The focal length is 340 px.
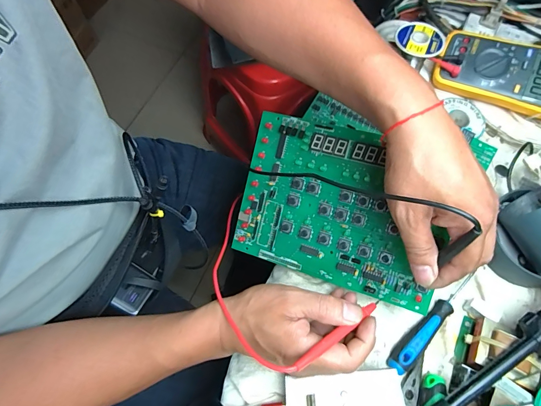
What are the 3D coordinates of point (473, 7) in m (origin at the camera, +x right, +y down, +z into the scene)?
(0.330, -0.317, 0.527)

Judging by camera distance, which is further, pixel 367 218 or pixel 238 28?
pixel 367 218

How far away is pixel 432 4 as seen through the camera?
54.4 cm

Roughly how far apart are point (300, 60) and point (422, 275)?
199 millimetres

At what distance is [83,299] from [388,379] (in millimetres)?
310

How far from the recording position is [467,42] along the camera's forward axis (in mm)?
451

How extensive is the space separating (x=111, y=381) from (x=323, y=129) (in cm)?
30.3

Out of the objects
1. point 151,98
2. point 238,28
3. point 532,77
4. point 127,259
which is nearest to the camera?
point 238,28

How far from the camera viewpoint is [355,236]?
34.2 cm

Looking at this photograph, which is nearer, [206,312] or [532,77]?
[206,312]

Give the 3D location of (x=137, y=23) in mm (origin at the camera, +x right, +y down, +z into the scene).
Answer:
(-495, -677, 1311)

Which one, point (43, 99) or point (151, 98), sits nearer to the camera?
point (43, 99)

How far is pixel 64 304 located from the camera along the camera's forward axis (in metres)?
0.356

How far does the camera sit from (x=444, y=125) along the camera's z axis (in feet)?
0.757

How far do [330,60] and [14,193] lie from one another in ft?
0.838

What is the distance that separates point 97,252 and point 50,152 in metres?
0.129

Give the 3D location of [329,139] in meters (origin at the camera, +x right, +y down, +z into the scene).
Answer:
(0.062, -0.065, 0.342)

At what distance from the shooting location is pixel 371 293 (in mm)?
334

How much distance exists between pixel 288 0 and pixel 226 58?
53.2 centimetres

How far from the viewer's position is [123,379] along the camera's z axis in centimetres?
30.2

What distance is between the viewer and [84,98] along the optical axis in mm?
299

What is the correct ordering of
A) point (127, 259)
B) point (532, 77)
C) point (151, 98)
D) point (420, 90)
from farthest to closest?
point (151, 98) > point (532, 77) > point (127, 259) > point (420, 90)

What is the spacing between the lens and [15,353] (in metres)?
0.302
